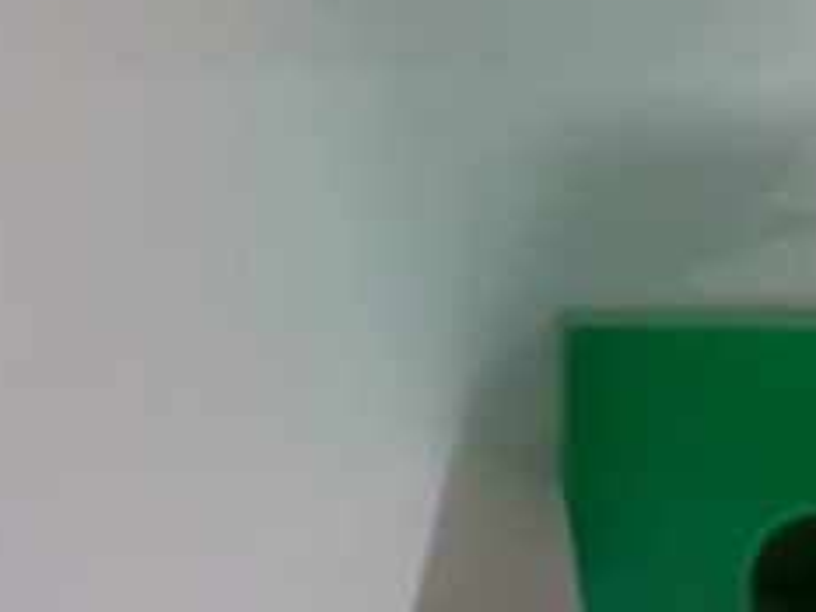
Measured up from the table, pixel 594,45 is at 0.0cm.
